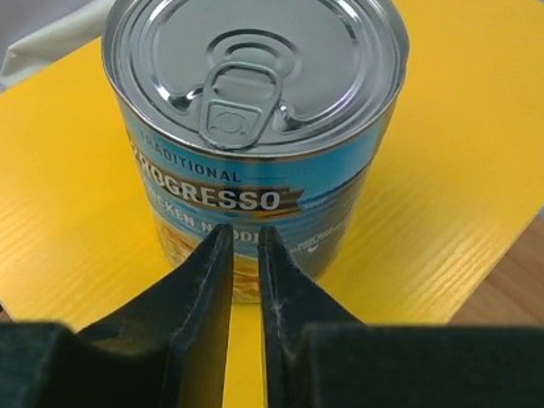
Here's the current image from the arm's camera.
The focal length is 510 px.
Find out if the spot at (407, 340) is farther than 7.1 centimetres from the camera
no
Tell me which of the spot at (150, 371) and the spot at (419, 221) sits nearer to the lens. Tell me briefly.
The spot at (150, 371), it seems.
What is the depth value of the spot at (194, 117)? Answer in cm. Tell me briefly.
Close to 13.0 centimetres.
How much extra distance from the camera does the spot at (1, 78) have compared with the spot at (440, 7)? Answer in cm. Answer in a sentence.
The spot at (1, 78) is 40.3 centimetres farther back.
